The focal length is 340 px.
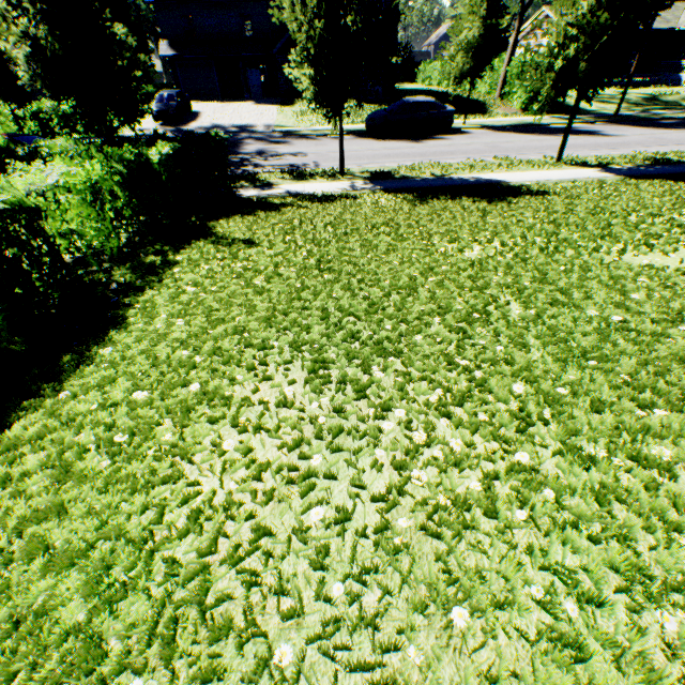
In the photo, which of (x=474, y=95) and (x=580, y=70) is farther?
(x=474, y=95)

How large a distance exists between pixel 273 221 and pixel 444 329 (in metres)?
5.71

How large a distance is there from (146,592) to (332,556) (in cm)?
88

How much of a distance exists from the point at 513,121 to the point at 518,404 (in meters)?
25.9

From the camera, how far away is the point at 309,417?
2.48m

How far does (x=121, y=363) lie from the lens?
3172 millimetres

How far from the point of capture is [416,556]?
1.64m

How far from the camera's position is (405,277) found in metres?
4.53

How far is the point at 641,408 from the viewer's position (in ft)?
8.13

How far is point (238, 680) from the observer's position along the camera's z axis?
1382 mm

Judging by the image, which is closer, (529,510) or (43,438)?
(529,510)

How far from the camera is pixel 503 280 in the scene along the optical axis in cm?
443

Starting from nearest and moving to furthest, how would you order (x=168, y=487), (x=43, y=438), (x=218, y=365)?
(x=168, y=487), (x=43, y=438), (x=218, y=365)

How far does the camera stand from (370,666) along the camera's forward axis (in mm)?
1355

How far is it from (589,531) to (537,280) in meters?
3.41

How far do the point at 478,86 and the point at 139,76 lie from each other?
32.4 meters

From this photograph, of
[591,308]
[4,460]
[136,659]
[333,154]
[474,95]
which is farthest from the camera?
[474,95]

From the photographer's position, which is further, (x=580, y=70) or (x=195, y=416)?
(x=580, y=70)

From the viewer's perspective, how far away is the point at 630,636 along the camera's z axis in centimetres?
139

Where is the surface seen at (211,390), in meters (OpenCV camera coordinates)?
(-1.08, 0.39, 2.83)

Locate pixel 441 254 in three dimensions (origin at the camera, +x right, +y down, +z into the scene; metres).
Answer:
(1.54, -1.37, 5.33)

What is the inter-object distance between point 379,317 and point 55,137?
2949 cm

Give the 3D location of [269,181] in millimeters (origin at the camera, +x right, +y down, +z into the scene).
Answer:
(-2552, -5607, 11922)
